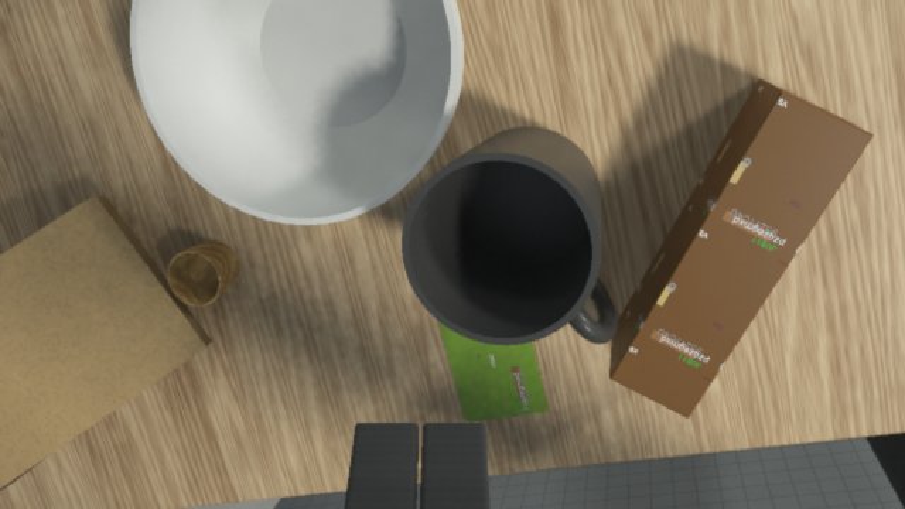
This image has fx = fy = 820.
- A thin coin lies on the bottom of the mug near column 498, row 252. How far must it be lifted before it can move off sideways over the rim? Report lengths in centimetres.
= 10.3
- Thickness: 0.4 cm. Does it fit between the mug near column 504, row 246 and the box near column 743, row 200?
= yes
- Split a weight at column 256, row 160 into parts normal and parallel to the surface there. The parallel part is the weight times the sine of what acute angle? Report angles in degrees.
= 53
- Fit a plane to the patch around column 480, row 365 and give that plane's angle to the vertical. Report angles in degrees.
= 90
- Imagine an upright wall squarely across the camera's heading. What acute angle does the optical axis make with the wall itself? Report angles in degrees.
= 21
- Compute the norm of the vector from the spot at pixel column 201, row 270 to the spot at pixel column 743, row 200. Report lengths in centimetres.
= 33.1
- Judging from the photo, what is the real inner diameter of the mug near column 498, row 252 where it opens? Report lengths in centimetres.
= 8.4
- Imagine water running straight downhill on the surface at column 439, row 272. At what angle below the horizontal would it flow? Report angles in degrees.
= 88
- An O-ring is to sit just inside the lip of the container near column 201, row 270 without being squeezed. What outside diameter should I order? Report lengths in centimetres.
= 3.3
